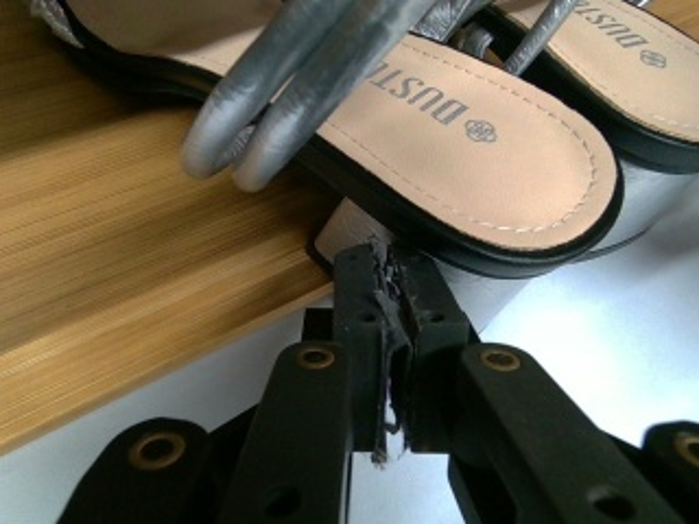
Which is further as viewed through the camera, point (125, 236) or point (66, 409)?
point (125, 236)

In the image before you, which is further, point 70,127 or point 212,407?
point 70,127

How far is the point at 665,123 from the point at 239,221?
0.372 ft

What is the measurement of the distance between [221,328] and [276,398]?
6.5cm

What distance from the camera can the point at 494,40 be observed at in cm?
13.0

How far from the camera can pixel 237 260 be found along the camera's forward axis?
13.3cm

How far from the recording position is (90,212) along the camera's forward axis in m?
0.14

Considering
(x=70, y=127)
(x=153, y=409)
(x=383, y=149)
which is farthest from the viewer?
(x=70, y=127)

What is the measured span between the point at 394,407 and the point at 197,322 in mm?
64

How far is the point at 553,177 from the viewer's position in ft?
0.32

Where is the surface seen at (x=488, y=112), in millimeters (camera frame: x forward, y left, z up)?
(105, -31, 33)

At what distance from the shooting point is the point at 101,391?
0.367ft

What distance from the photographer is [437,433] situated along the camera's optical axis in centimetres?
8.1

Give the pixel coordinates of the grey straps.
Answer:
(315, 66)

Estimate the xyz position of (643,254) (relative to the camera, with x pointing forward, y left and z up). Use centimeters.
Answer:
(17.4, -10.7, 0.3)

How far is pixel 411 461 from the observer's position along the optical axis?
0.13m

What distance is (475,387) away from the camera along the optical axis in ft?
0.22

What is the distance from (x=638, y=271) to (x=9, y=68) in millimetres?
228
